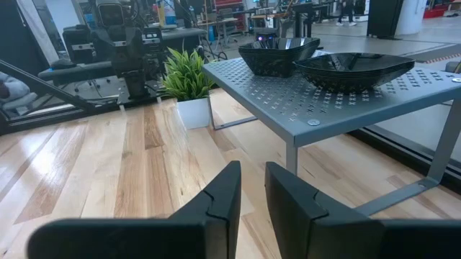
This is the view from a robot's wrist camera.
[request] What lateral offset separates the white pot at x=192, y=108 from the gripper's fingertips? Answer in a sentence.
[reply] Measured left/right from the fingertips, the white pot at x=192, y=108 sits 3.5in to the left.
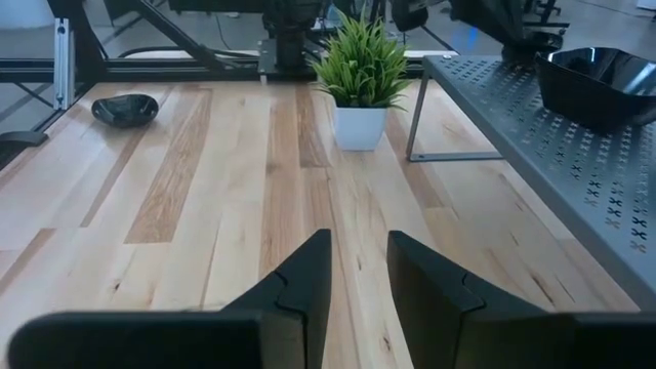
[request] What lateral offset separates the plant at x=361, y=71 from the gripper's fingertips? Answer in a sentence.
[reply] Measured left/right from the fingertips, the plant at x=361, y=71 sits 1.1in to the right.
